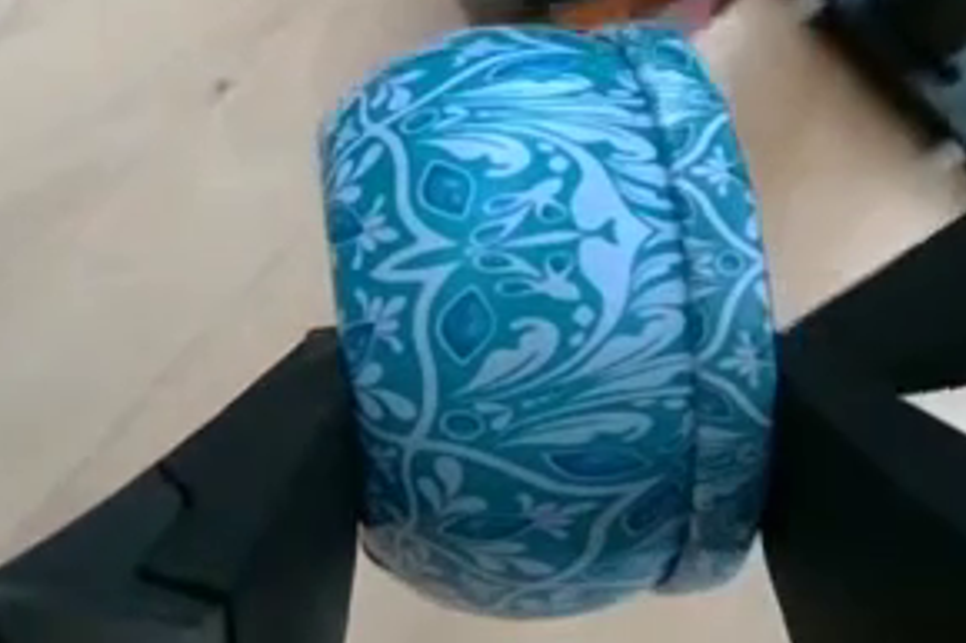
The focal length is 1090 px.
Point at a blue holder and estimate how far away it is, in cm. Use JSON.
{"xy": [547, 254], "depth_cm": 9.2}
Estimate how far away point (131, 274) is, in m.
0.288
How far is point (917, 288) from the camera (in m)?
0.187
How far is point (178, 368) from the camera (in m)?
0.284
